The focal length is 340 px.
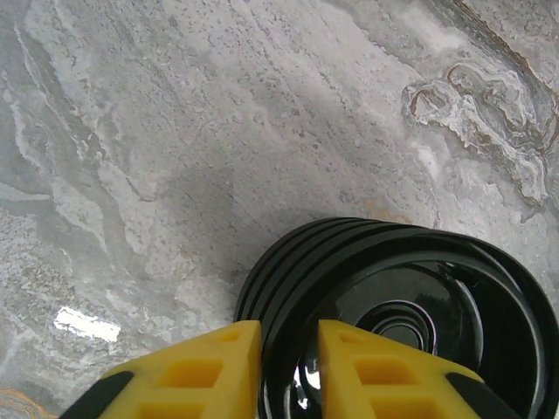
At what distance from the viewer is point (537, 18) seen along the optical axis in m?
0.184

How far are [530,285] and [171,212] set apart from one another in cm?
12.9

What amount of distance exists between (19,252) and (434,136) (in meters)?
0.191

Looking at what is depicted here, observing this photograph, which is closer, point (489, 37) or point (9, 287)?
point (9, 287)

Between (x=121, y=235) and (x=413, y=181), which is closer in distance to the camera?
(x=121, y=235)

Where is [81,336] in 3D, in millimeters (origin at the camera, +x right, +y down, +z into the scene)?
(-82, 51, 138)

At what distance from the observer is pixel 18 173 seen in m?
0.130

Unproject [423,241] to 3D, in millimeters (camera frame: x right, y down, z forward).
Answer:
(37, 8, 90)

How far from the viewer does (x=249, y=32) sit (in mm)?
148

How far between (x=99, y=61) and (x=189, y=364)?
0.406 feet

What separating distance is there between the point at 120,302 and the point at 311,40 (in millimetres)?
141

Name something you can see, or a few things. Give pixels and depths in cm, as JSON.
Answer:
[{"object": "black lids", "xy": [402, 297], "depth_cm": 11.5}]

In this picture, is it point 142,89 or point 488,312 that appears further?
point 142,89

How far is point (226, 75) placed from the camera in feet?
0.481

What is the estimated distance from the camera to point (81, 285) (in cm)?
13.7

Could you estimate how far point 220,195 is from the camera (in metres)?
0.148

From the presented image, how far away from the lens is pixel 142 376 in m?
0.062

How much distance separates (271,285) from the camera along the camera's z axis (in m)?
0.112
